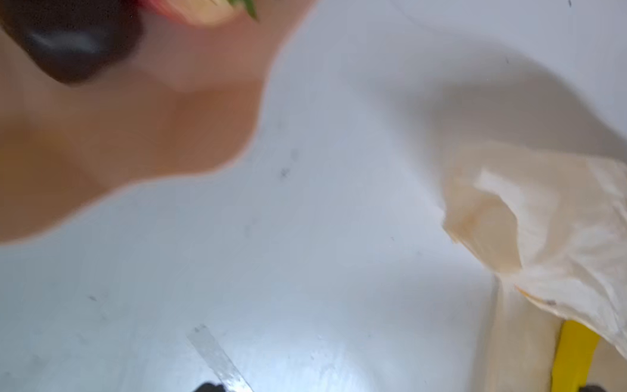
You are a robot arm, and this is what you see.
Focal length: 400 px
Please tell me the depth of point (x=3, y=185) as seen from the camera.
Options: 4.5 inches | 2.2 inches | 9.1 inches | 18.3 inches
Answer: 9.1 inches
What depth would a depth sensor at the camera report for point (x=434, y=79)?
Options: 11.7 inches | 21.1 inches | 38.1 inches
Answer: 11.7 inches
Do you think point (x=20, y=317) or point (x=359, y=380) is closer to the camera?
Options: point (x=20, y=317) | point (x=359, y=380)
Answer: point (x=20, y=317)
